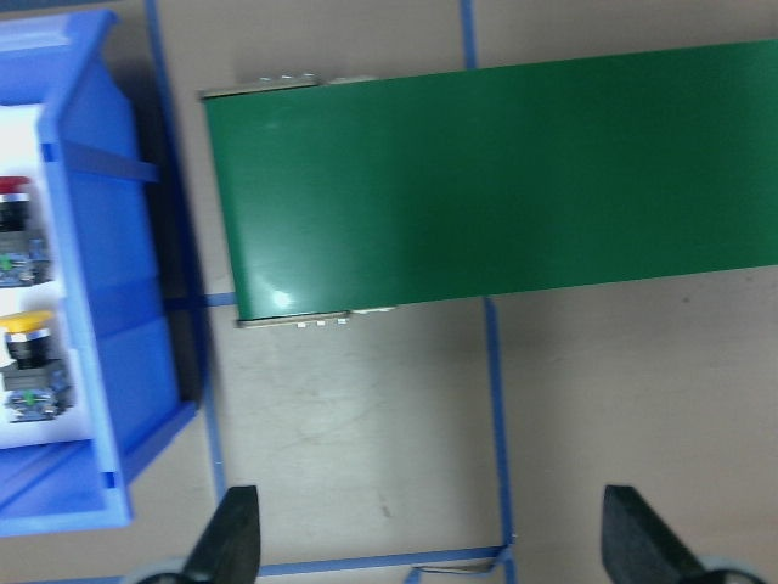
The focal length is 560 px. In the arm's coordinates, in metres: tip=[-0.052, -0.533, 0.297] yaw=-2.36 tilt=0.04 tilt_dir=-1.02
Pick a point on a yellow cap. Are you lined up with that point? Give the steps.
Yellow cap: at (30, 321)
Going straight down, the gripper lands at: (407, 335)
Gap right in the image ≈ -0.275 m
Gap up in the image ≈ 0.025 m
Image right, in the arm's axes = (cos(yaw), sin(yaw)) = (cos(-2.36), sin(-2.36)) = (-0.710, -0.704)
Image up, in the arm's axes = (-sin(yaw), cos(yaw)) = (0.704, -0.710)
Move = gap right * image right + gap up * image up = -0.275 * (-0.710, -0.704) + 0.025 * (0.704, -0.710) = (0.213, 0.176) m
New position = tip + move = (-0.052, -0.533) + (0.213, 0.176) = (0.161, -0.357) m
Length of the move = sqrt(0.213^2 + 0.176^2) = 0.276 m
Lined up (within 0.02 m)? 0.276 >= 0.02, so no
